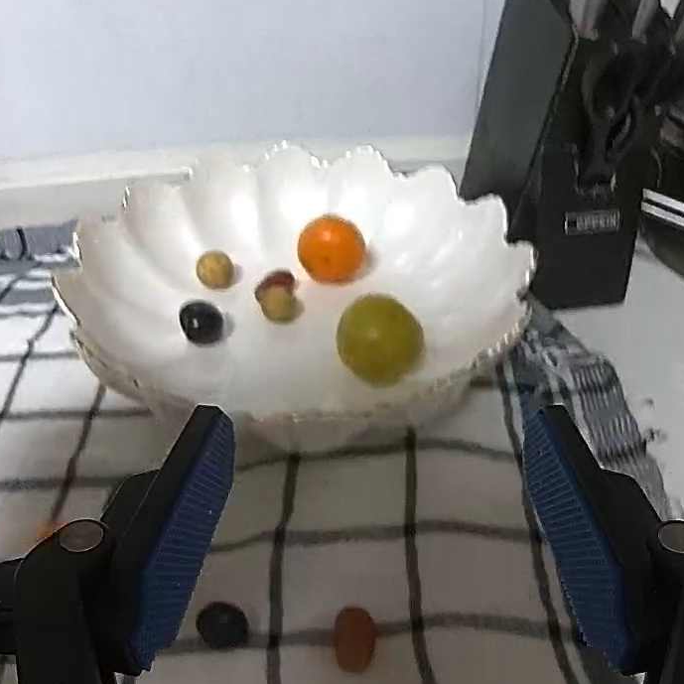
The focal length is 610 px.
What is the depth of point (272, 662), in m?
0.207
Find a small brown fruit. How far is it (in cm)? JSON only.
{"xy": [353, 636], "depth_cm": 21.1}
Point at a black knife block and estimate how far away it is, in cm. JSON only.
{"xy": [570, 163], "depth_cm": 37.6}
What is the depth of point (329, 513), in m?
0.276
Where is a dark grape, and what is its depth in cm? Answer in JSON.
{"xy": [222, 623], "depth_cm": 21.1}
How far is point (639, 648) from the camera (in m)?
0.060
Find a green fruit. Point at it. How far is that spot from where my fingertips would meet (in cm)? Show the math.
Where the fingertips would meet: pixel (384, 420), depth ≈ 12.9 cm
Green fruit: pixel (378, 339), depth ≈ 32.5 cm
Ahead = object depth − fingertip depth = 32.5 − 12.9 = 19.6 cm
Right of the fingertips ≈ -0.1 cm
Down from the fingertips ≈ 1.0 cm
Total distance = √(ahead² + right² + down²) = √(19.6² + (-0.1)² + 1.0²) = 19.6 cm
